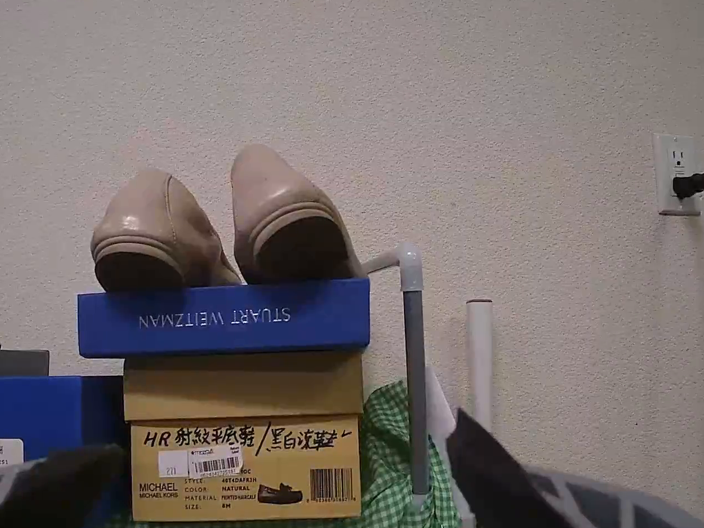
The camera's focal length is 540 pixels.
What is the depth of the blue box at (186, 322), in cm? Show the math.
True size ≈ 16.6 cm
Endpoints: (78, 329), (369, 312)
Apparent size = √((369 - 78)² + (329 - 312)²) = 291 px
Depth = focal length · true size / apparent size = 540 · 16.6 / 291 = 30.8 cm
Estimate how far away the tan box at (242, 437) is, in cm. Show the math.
True size ≈ 13.9 cm
Endpoints: (130, 440), (358, 434)
Apparent size = √((358 - 130)² + (440 - 434)²) = 228 px
Depth = focal length · true size / apparent size = 540 · 13.9 / 228 = 32.9 cm
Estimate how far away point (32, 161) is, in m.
0.666
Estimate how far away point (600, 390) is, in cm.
66.1
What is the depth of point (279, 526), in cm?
34.3
